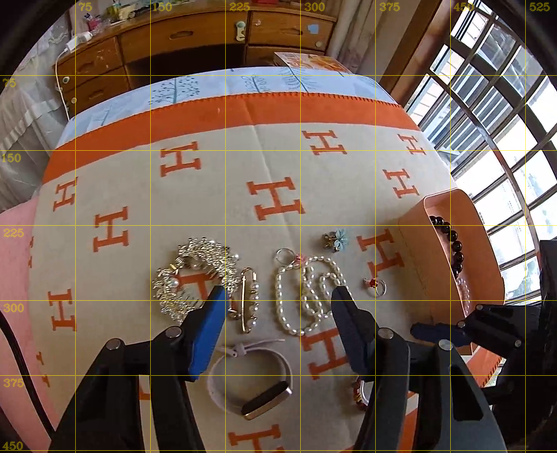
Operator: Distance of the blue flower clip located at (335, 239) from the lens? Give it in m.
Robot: 0.186 m.
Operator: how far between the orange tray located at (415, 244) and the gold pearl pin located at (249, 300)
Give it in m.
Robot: My estimate is 0.178 m.
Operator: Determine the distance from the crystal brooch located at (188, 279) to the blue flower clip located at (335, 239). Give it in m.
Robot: About 0.130 m.
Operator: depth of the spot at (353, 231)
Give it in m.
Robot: 0.206 m from the camera.
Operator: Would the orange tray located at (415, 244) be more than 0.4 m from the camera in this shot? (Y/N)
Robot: N.
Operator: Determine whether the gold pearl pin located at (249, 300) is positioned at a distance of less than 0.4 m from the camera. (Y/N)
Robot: Y.
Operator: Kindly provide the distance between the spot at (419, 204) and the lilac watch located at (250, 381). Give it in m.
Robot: Somewhere around 0.226 m.
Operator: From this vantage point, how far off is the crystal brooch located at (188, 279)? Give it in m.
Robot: It's about 0.165 m away.
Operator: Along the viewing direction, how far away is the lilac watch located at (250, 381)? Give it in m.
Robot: Its depth is about 0.139 m.
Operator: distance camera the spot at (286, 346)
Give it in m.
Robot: It's roughly 0.155 m from the lens.
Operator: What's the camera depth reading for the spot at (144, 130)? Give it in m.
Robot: The camera is 0.224 m from the spot at (144, 130).
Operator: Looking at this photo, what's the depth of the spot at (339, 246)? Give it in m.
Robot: About 0.186 m from the camera.
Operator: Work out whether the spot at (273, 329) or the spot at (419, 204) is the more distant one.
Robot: The farther one is the spot at (419, 204).
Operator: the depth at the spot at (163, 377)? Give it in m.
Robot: About 0.049 m from the camera.
